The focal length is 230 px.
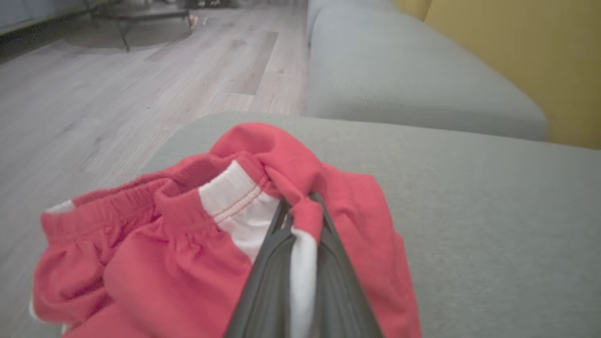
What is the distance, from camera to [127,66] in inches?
50.21

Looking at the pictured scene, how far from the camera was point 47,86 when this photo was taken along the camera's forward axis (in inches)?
41.50

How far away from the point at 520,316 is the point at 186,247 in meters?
0.233

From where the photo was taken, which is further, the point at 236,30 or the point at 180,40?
the point at 236,30

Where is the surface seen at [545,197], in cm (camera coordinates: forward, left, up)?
(24.8, -27.8, -2.1)

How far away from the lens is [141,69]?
49.36 inches

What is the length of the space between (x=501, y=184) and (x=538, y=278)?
0.116 metres

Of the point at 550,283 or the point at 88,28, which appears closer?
the point at 550,283

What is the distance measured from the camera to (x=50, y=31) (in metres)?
1.622

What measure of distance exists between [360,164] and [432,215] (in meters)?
0.090

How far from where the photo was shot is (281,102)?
113.4cm

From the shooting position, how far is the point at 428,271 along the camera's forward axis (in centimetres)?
17.9

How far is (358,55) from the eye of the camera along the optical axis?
0.610 m

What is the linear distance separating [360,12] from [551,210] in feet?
3.596

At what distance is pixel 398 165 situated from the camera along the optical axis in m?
0.268

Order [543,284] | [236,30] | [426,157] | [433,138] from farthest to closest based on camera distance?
[236,30]
[433,138]
[426,157]
[543,284]

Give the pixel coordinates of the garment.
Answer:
(155, 263)

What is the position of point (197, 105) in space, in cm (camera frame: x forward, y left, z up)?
(104.9, 47.1, 33.7)
